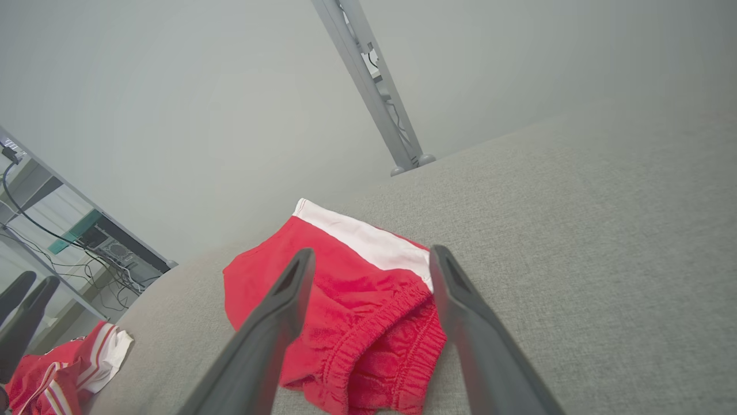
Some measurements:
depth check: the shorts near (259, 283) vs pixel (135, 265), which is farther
pixel (135, 265)

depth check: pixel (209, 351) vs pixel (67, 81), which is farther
pixel (67, 81)

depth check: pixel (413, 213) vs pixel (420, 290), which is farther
pixel (413, 213)

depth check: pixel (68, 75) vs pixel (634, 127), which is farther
pixel (68, 75)

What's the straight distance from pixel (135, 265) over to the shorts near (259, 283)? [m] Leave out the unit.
1.731

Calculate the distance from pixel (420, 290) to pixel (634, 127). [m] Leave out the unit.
0.253

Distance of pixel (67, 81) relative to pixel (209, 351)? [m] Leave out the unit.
0.786

